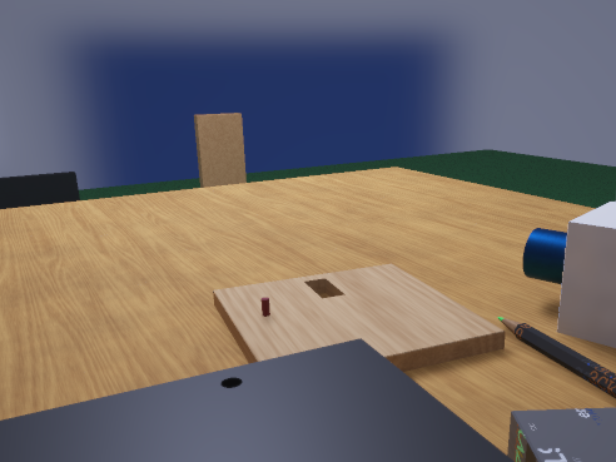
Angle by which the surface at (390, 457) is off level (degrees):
0
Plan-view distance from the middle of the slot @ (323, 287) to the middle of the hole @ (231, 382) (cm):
21.1
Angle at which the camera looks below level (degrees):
14
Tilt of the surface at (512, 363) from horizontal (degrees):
0
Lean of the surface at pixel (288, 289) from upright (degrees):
90
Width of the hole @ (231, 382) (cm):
0.7
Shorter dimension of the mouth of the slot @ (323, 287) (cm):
1.7
